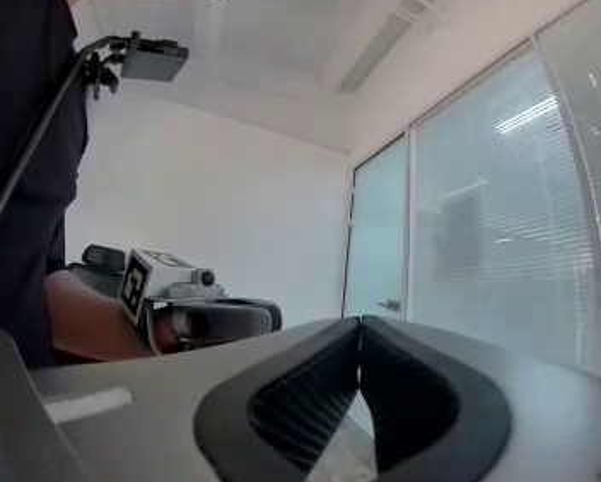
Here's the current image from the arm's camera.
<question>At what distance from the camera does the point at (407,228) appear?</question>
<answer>150.6 centimeters.</answer>
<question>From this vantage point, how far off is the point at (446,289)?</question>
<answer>117.2 centimeters.</answer>
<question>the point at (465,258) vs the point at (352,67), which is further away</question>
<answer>The point at (352,67).</answer>
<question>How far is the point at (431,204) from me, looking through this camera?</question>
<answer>134.0 centimeters.</answer>
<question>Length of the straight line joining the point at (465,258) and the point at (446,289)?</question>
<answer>19.2 centimeters.</answer>
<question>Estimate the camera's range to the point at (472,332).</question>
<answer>98.8 centimeters.</answer>
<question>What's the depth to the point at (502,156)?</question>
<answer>89.8 centimeters.</answer>
